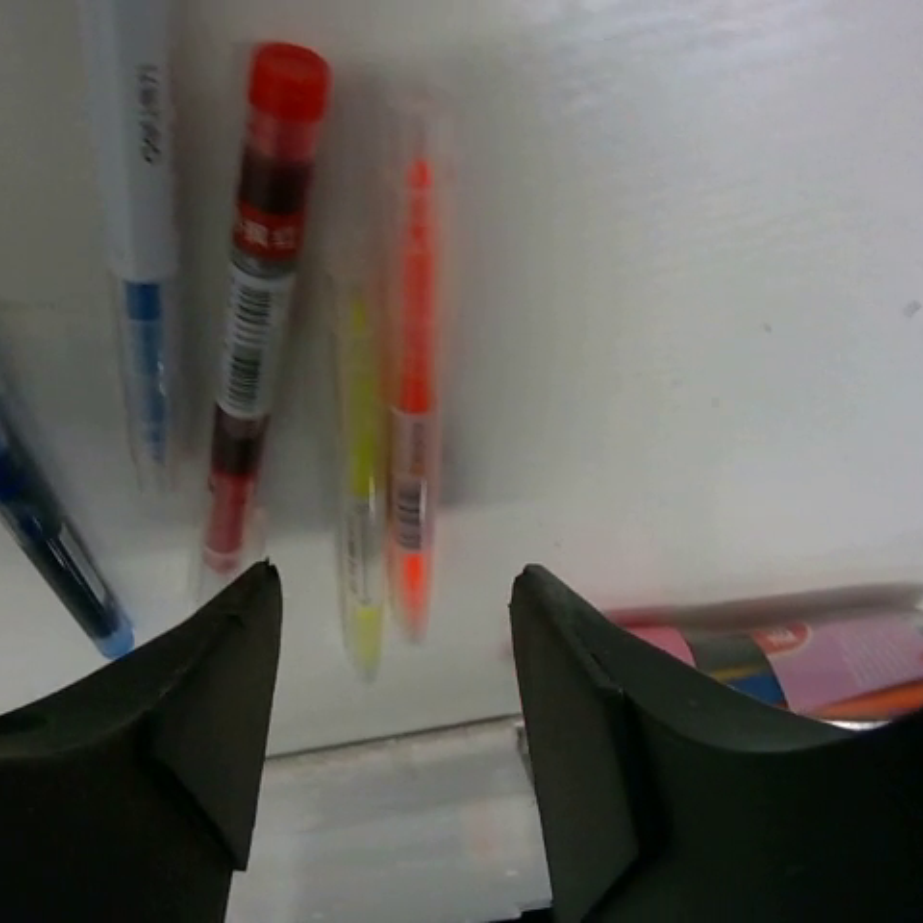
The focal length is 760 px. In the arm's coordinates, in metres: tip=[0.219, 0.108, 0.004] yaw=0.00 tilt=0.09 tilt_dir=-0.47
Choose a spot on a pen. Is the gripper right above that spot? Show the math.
Pen: at (124, 33)
Spot straight below the gripper: (389, 511)
Offset right in the image ≈ -0.028 m
Offset up in the image ≈ 0.095 m
Image right, in the arm's axes = (cos(yaw), sin(yaw)) = (cos(0.00), sin(0.00)) = (1.000, 0.000)
Image up, in the arm's axes = (-sin(yaw), cos(yaw)) = (0.000, 1.000)
Move = offset right * image right + offset up * image up = -0.028 * (1.000, 0.000) + 0.095 * (0.000, 1.000) = (-0.028, 0.095) m
Goal = tip + move = (0.219, 0.108) + (-0.028, 0.095) = (0.191, 0.203) m
Length of the move = sqrt((-0.028)^2 + 0.095^2) = 0.099 m
Lined up (within 0.02 m)? 0.099 >= 0.02, so no
